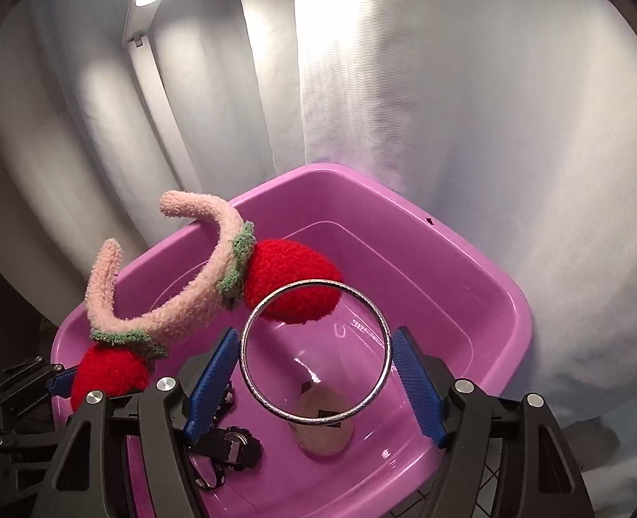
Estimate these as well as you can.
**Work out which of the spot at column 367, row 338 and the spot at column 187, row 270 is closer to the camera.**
spot at column 187, row 270

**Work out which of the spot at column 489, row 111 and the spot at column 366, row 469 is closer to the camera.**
spot at column 489, row 111

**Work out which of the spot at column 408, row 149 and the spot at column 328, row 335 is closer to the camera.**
spot at column 408, row 149

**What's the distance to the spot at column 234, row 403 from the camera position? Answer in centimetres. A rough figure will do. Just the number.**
29

